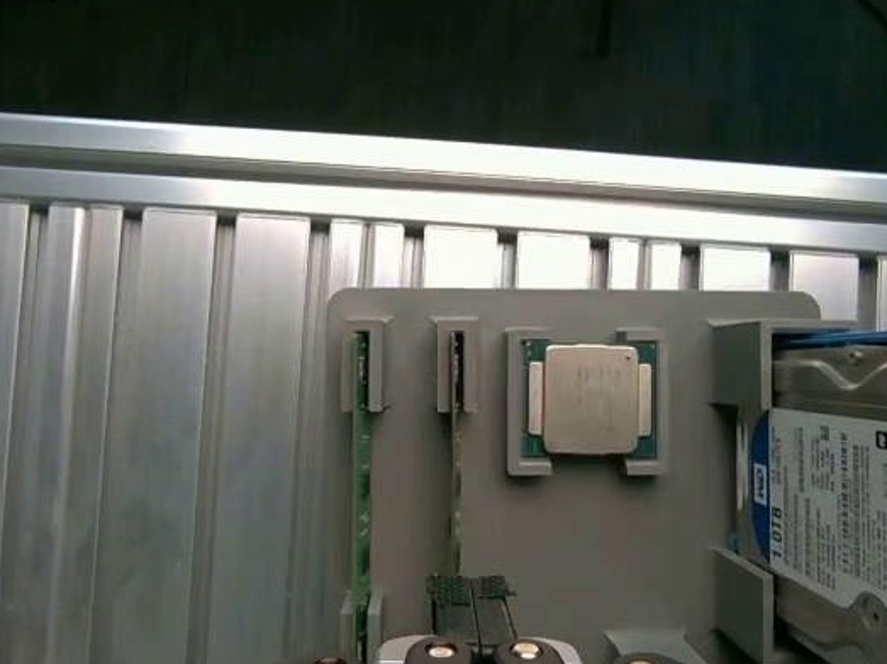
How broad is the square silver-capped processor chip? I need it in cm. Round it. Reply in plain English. I'd estimate 4 centimetres.
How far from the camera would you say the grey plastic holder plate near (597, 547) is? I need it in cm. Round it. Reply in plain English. The grey plastic holder plate near (597, 547) sits about 27 centimetres away.
